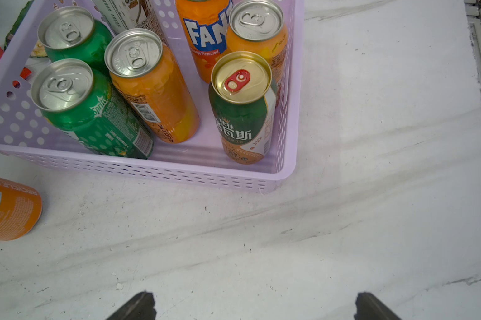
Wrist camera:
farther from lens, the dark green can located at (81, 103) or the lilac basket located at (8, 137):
the lilac basket
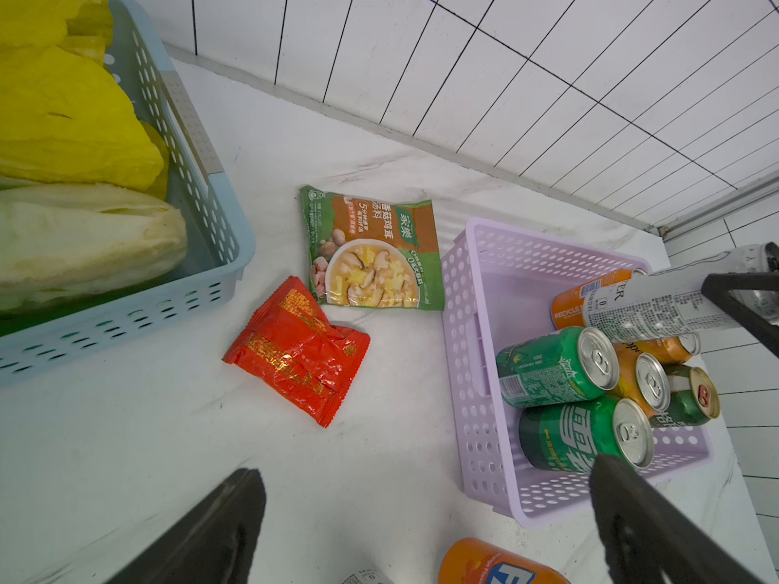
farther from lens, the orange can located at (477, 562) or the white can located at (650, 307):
the white can
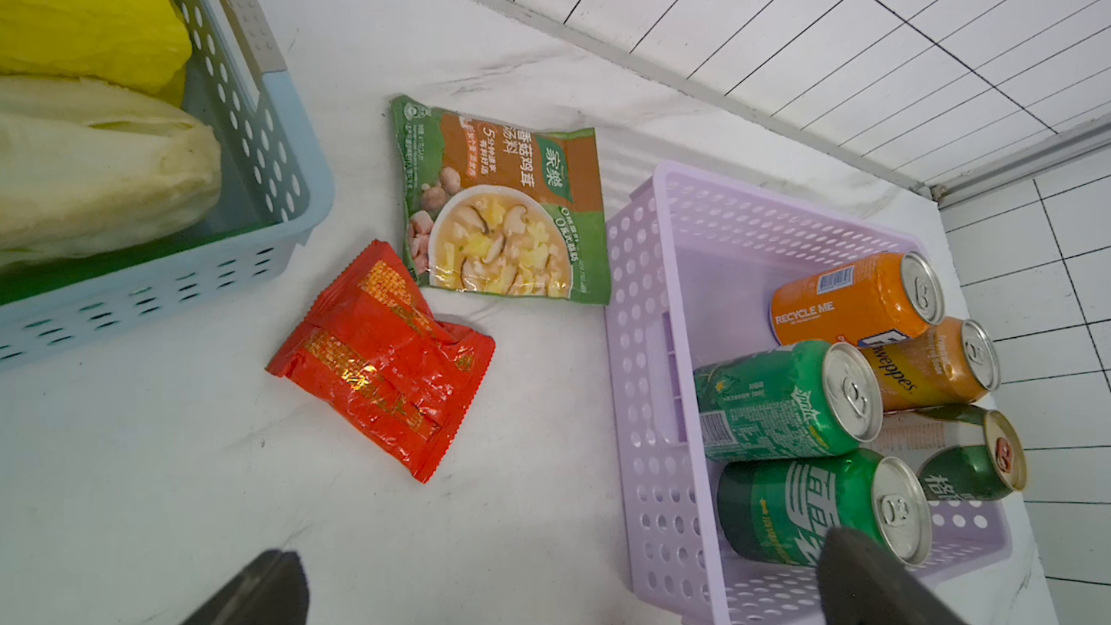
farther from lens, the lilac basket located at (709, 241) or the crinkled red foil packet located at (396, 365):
the lilac basket
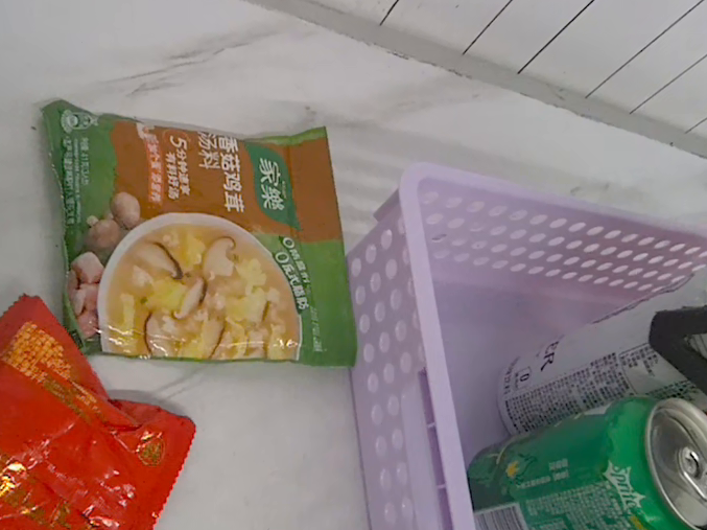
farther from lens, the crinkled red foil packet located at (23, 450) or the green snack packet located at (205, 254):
the green snack packet
